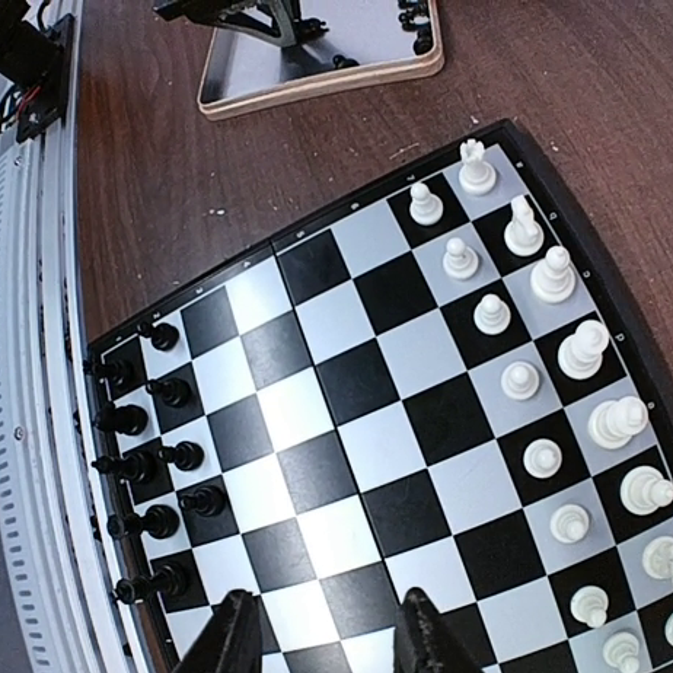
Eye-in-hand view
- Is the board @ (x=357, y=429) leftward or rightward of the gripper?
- Right.
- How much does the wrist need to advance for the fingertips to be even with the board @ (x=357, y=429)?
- 12 centimetres.
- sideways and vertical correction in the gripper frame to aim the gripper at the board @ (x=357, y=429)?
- Right by 2 centimetres and down by 3 centimetres.
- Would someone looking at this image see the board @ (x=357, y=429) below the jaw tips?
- No.
